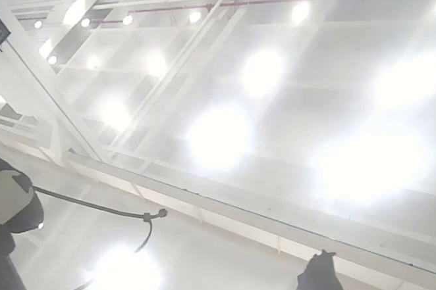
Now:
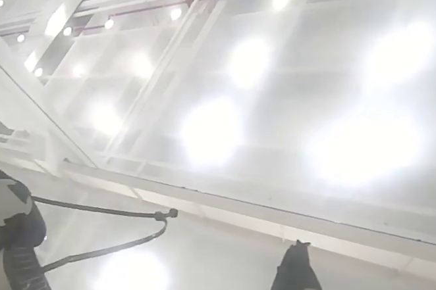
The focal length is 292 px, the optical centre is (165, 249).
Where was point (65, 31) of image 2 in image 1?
[83, 22]
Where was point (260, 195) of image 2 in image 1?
[260, 205]
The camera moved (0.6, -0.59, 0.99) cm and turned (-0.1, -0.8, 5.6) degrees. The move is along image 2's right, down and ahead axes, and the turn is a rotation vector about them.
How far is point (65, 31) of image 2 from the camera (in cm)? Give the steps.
Same point in image 1: (83, 22)
Lens distortion: small
Without the rotation = (83, 22) rotated by (0.1, 0.8, -5.6) degrees = (66, 31)
Disparity in x = 66 − 65 = 1 px, too small to triangulate
Estimated depth ≈ 569.5 cm
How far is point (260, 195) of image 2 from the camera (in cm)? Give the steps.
Same point in image 1: (260, 205)
Lens distortion: small
Without the rotation = (260, 205) rotated by (0.1, 0.8, -5.6) degrees = (260, 195)
Disparity in x = 260 − 260 = 0 px, too small to triangulate
Estimated depth ≈ 273.4 cm
